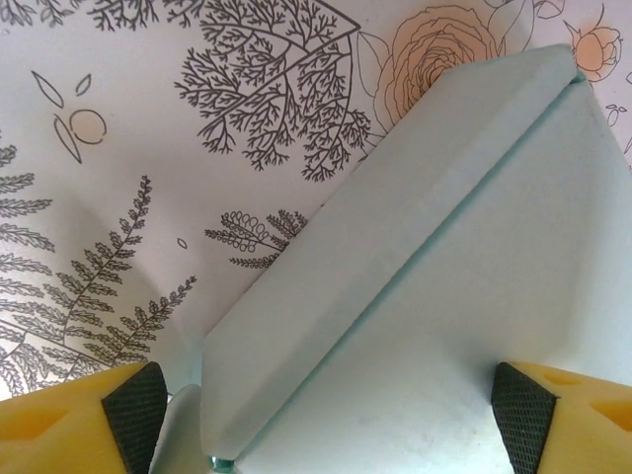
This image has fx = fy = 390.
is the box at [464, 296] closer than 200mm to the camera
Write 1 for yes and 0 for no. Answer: 1
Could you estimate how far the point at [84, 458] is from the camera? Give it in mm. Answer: 65mm
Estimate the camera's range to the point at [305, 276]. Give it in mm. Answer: 86mm
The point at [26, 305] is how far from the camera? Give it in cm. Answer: 9.1cm
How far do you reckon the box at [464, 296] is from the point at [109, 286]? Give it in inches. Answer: 3.3in
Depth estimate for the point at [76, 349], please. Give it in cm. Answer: 9.8cm
